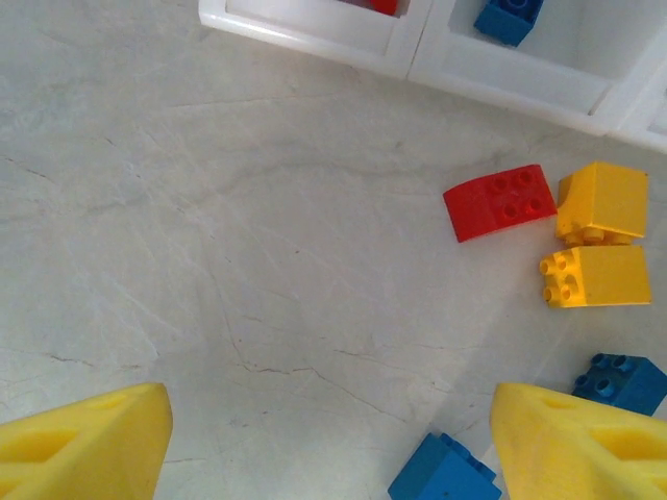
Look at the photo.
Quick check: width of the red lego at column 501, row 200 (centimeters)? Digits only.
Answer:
3.1
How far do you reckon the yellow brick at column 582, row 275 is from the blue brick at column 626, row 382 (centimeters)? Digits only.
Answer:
5.7
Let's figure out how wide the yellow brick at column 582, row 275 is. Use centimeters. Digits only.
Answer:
3.0
